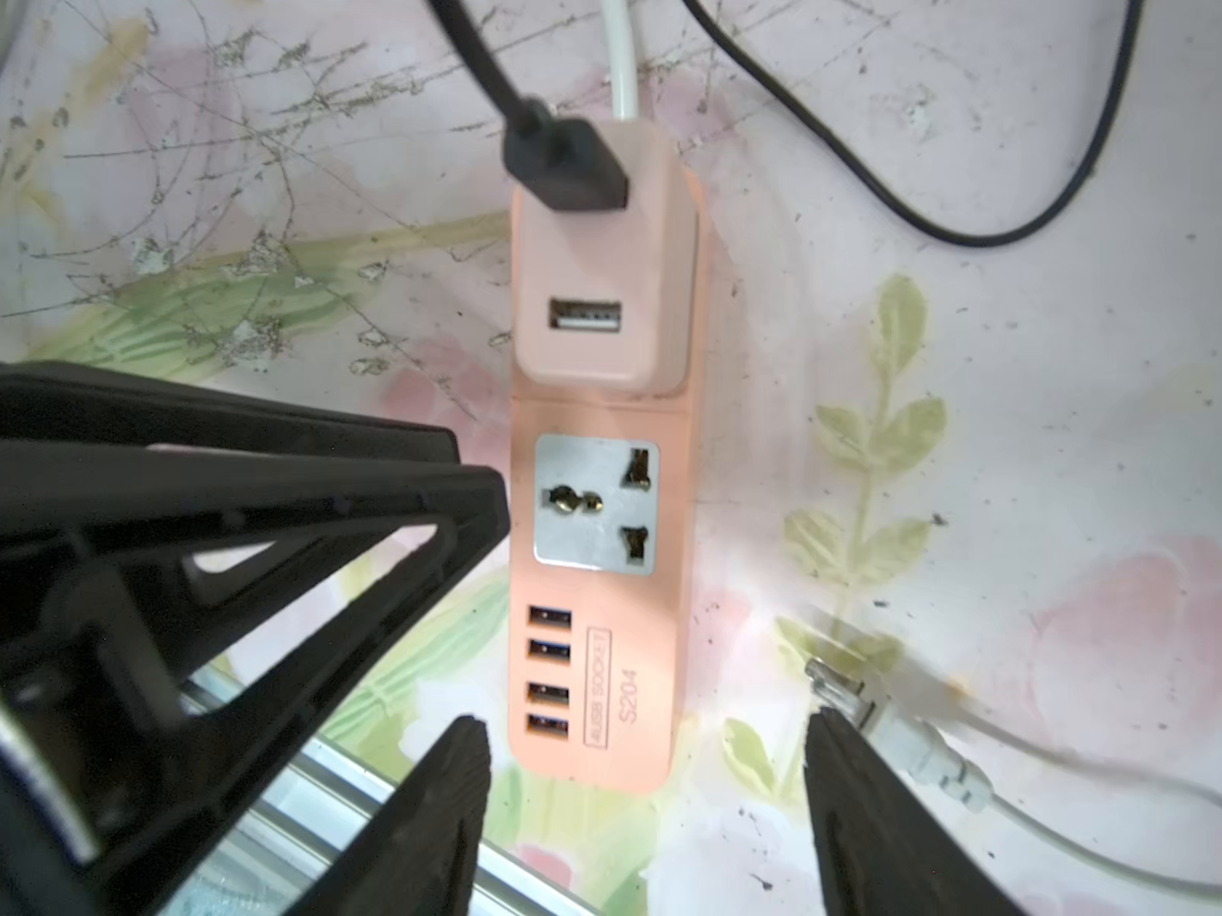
gripper opening for the peach adapter: 51 millimetres
the peach adapter overall length: 154 millimetres
